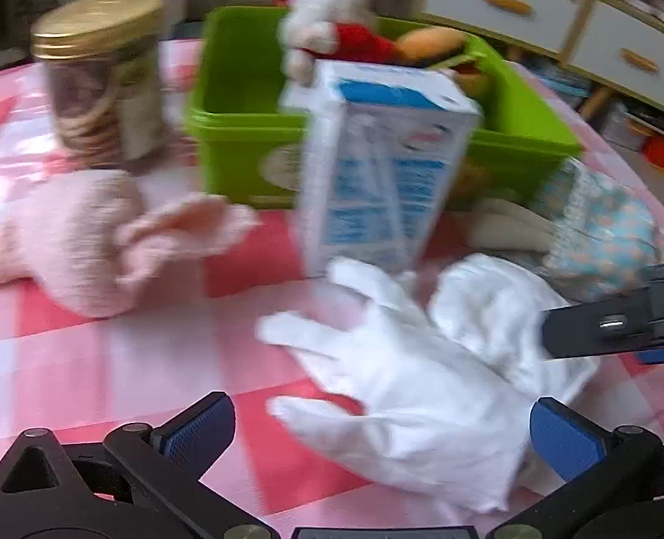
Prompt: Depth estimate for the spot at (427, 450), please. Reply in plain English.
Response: The camera is separated from the spot at (427, 450) by 15.6 centimetres.

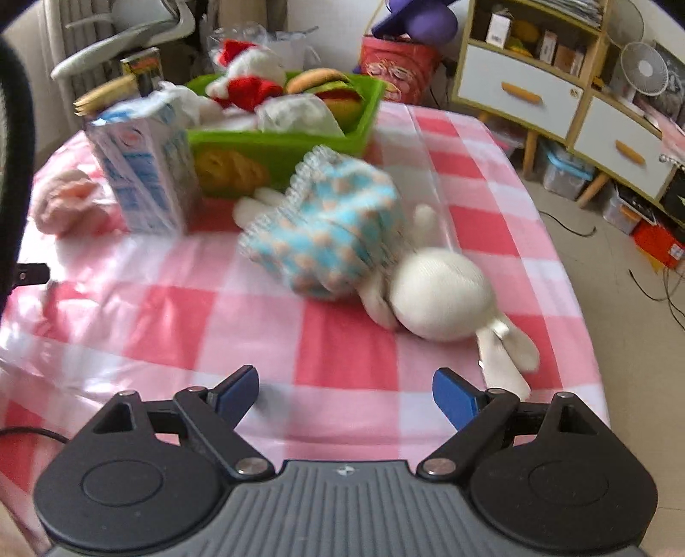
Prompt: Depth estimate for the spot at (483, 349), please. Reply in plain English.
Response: The camera is separated from the spot at (483, 349) by 14.7 centimetres.

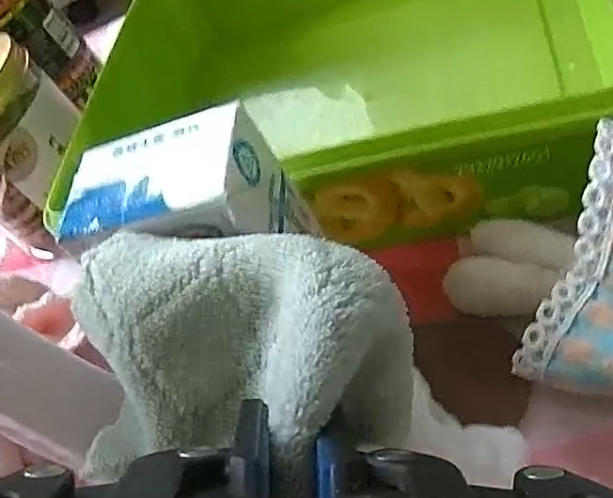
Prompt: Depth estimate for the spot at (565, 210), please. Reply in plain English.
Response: The camera is separated from the spot at (565, 210) by 25.4 centimetres.

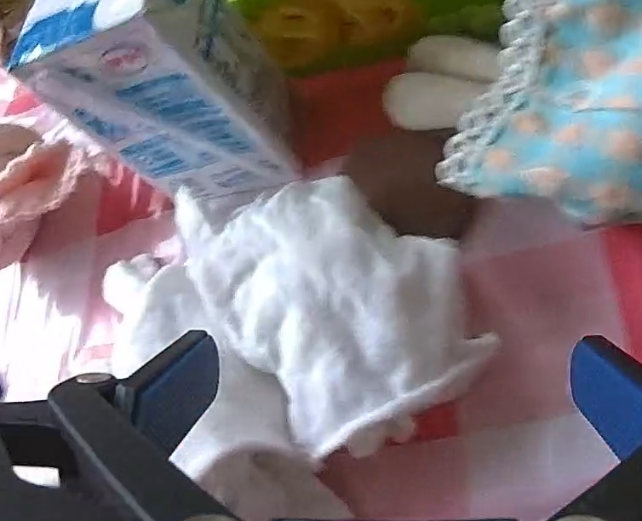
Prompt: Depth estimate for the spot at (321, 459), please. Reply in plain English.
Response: The camera is separated from the spot at (321, 459) by 17.6 centimetres.

